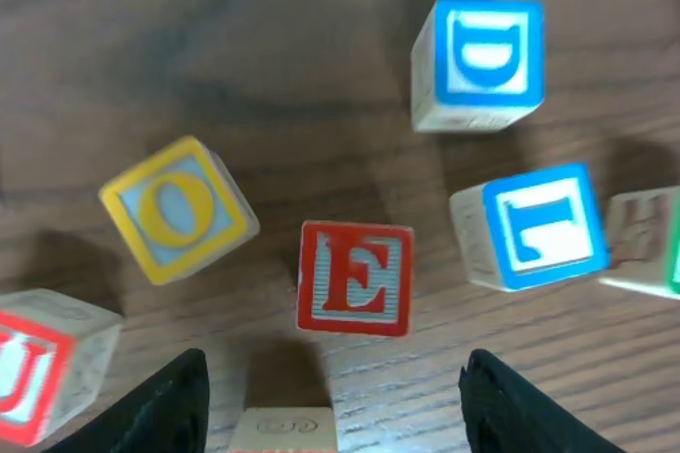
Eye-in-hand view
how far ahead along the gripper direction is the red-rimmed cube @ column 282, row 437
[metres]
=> 0.012
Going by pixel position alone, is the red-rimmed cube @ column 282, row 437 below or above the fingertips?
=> below
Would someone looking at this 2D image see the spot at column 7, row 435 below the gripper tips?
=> yes
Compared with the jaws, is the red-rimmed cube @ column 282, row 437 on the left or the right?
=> left
